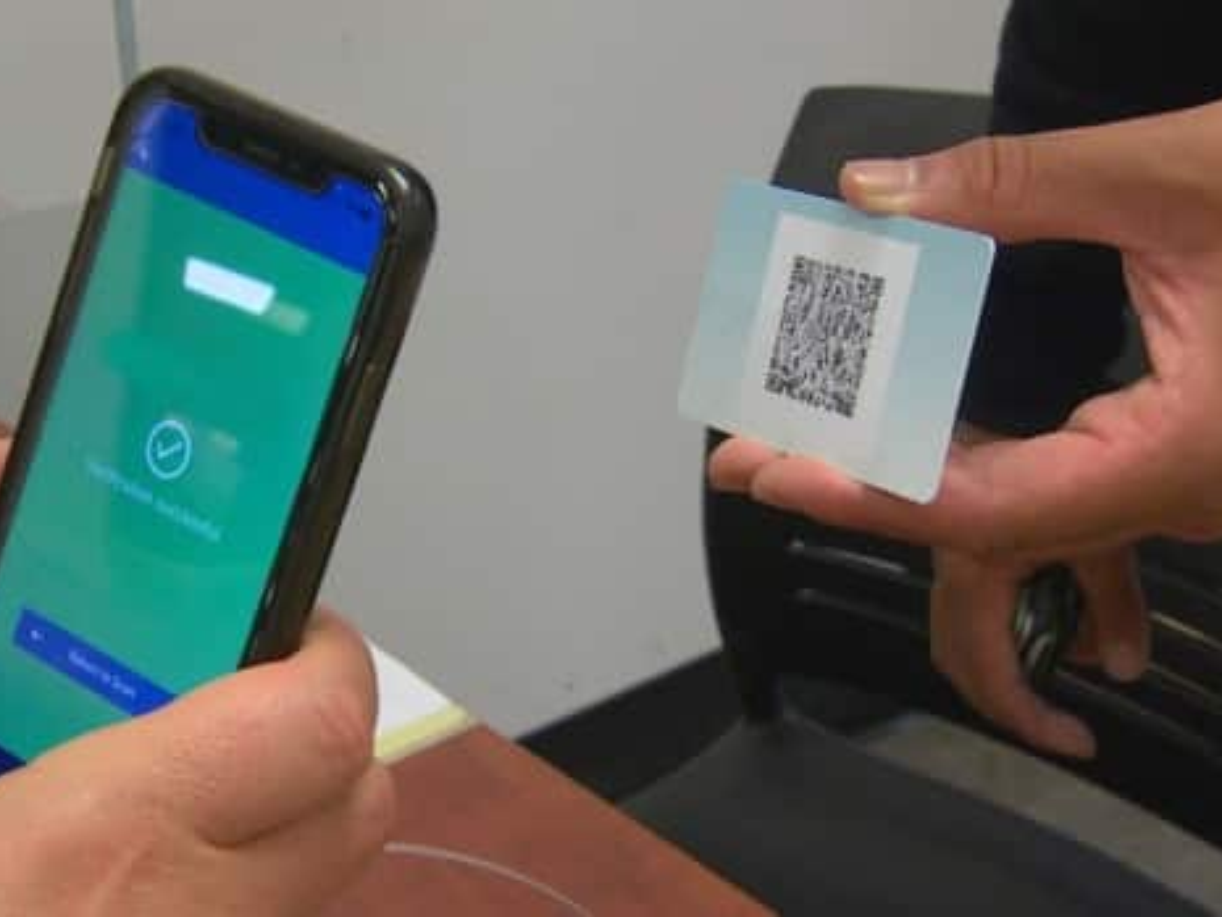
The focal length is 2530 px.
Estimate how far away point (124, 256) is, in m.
0.581
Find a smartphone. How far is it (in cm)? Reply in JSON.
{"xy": [180, 424], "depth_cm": 56.6}
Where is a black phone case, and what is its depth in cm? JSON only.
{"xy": [337, 411], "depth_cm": 53.9}
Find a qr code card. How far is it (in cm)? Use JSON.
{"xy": [837, 335], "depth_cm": 61.6}
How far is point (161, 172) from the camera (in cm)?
57.6
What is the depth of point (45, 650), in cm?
58.4
